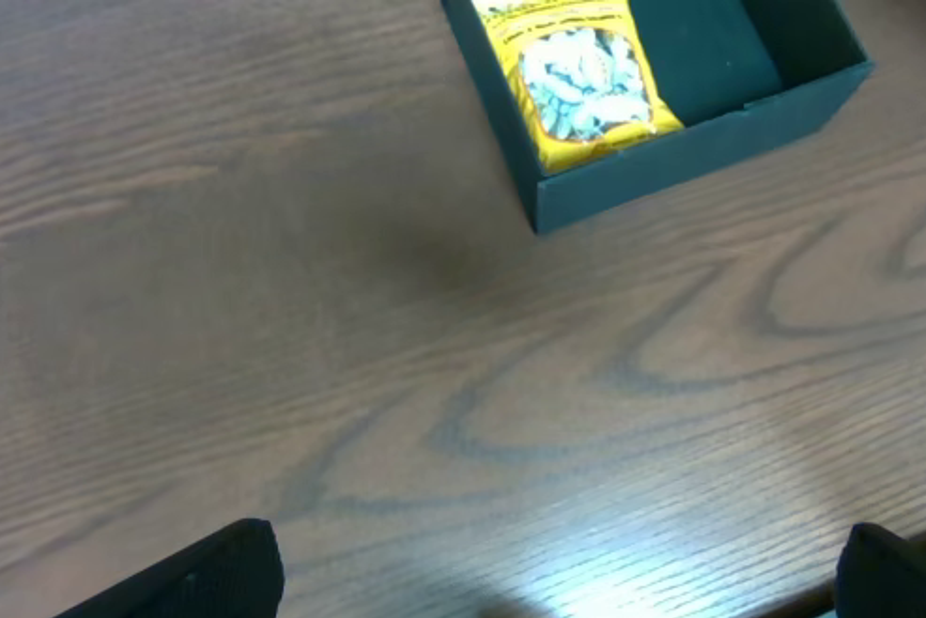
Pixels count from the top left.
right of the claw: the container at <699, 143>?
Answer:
yes
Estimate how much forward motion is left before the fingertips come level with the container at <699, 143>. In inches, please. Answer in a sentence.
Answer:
Counting only the direction the gripper points, the container at <699, 143> is ahead of the jaw tips by 11.2in.
